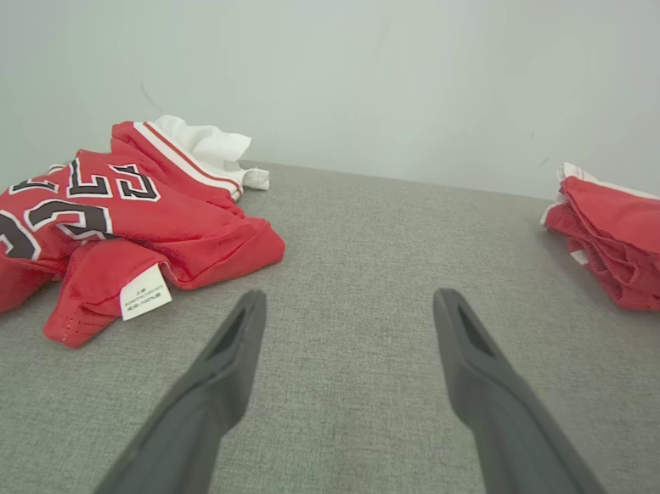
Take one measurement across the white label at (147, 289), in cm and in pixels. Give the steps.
Physical span ~ 2.6 cm
Endpoints: (120, 301), (164, 282)
Span in the image = sqrt((164 - 120)**2 + (301 - 282)**2) = 48 px
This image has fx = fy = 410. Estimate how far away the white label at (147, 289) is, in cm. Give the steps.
Distance = focal length * physical span / span in the image = 410 * 2.6 / 48 = 22.2 cm
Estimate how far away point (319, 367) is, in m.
0.226
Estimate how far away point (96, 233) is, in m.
0.238
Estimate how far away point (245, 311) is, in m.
0.098
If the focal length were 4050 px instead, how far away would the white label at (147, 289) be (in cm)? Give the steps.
Distance = focal length * physical span / span in the image = 4050 * 2.6 / 48 = 219.4 cm
